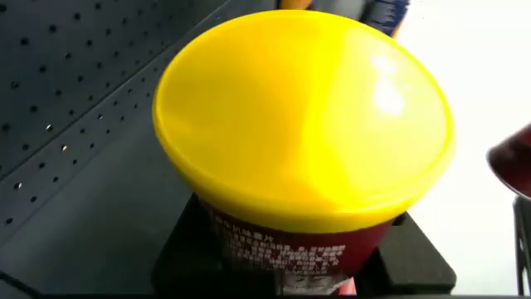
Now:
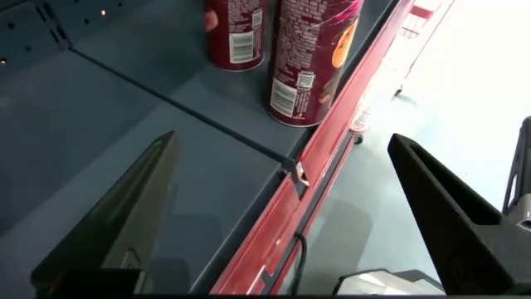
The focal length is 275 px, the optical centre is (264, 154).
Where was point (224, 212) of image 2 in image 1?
out of view
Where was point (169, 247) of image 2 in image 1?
out of view
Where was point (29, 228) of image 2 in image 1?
out of view
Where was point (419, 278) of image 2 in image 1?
out of view
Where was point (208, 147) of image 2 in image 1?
out of view
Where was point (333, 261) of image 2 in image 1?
out of view
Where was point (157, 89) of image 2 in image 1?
out of view
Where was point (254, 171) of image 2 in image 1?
out of view
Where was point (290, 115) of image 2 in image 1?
out of view
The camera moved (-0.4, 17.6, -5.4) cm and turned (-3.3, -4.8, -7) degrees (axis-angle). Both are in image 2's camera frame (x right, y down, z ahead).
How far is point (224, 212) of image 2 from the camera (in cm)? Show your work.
In image 1: out of view, so can't triangulate
Estimated depth ≈ 21.0 cm
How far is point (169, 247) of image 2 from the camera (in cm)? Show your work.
In image 1: out of view, so can't triangulate
Estimated depth ≈ 19.3 cm
